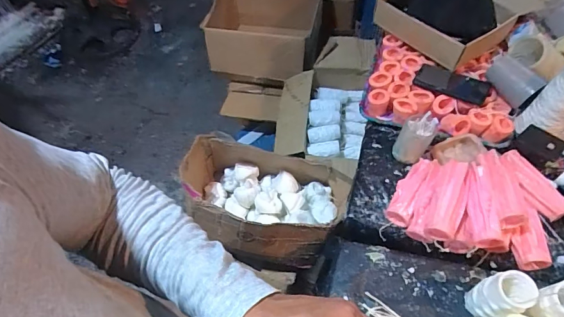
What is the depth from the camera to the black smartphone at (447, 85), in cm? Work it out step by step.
Edges: (415, 73), (489, 96)
Actual span parallel to the image plane ≈ 18.3 cm
Span in the image = √((489 − 415)² + (96 − 73)²) = 77 px
Focal length ≈ 360 px
Depth = focal length × actual span ÷ span in the image = 360 × 18.3 ÷ 77 = 85.6 cm
